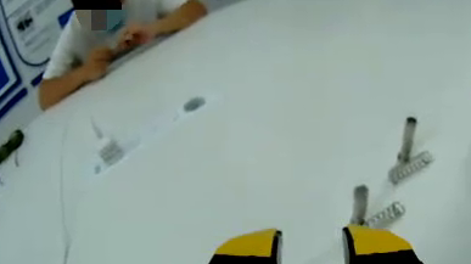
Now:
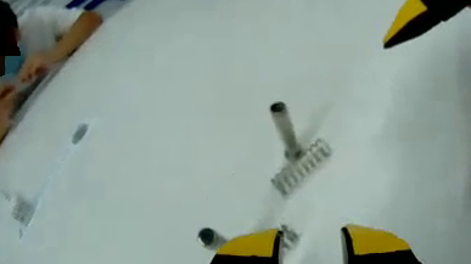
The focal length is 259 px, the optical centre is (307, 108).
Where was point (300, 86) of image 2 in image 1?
[409, 112]
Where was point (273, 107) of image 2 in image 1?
[407, 118]
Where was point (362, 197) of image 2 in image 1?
[447, 194]
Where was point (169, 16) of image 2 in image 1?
[286, 27]
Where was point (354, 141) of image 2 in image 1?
[446, 157]
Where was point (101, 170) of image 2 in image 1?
[222, 138]
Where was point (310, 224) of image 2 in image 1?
[411, 205]
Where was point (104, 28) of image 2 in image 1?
[210, 19]
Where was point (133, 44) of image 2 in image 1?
[250, 42]
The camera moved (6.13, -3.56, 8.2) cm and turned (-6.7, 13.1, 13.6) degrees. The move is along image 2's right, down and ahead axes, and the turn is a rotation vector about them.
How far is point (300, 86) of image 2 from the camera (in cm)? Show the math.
Match in image 1: (409, 112)
Lens distortion: too large to triangulate
Depth ≈ 26.8 cm
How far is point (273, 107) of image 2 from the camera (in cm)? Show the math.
Match in image 1: (407, 118)
Lens distortion: too large to triangulate
Depth ≈ 17.4 cm
